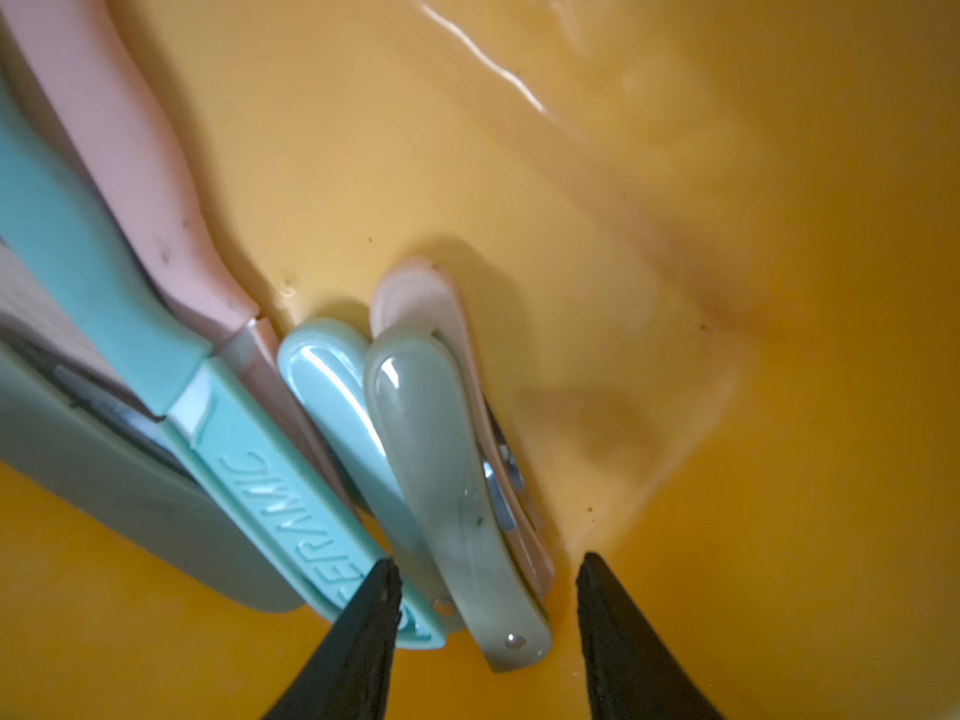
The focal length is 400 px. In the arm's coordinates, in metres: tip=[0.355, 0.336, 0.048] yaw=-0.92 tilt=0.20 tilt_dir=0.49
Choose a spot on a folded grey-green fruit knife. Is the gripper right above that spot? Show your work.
Folded grey-green fruit knife: pixel (447, 475)
Spot straight below the gripper: (483, 563)
Gap right in the picture: about -0.008 m
Gap up in the picture: about 0.024 m
Picture right, in the arm's axes = (cos(yaw), sin(yaw)) = (cos(-0.92), sin(-0.92)) = (0.606, -0.796)
Picture up, in the arm's axes = (-sin(yaw), cos(yaw)) = (0.796, 0.606)
Move = gap right * picture right + gap up * picture up = -0.008 * (0.606, -0.796) + 0.024 * (0.796, 0.606) = (0.014, 0.021) m
Target = tip + move = (0.355, 0.336) + (0.014, 0.021) = (0.369, 0.357) m
Length of the move = sqrt(0.014^2 + 0.021^2) = 0.025 m
Lined up (within 0.02 m)? 0.025 >= 0.02, so no
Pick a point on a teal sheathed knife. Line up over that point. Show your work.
Teal sheathed knife: pixel (69, 205)
Spot straight below the gripper: (483, 563)
Gap right in the picture: about -0.085 m
Gap up in the picture: about 0.078 m
Picture right, in the arm's axes = (cos(yaw), sin(yaw)) = (cos(-0.92), sin(-0.92)) = (0.606, -0.796)
Picture up, in the arm's axes = (-sin(yaw), cos(yaw)) = (0.796, 0.606)
Move = gap right * picture right + gap up * picture up = -0.085 * (0.606, -0.796) + 0.078 * (0.796, 0.606) = (0.011, 0.115) m
Target = tip + move = (0.355, 0.336) + (0.011, 0.115) = (0.366, 0.451) m
Length of the move = sqrt(0.011^2 + 0.115^2) = 0.116 m
Lined up before moving (within 0.02 m)? 0.116 >= 0.02, so no
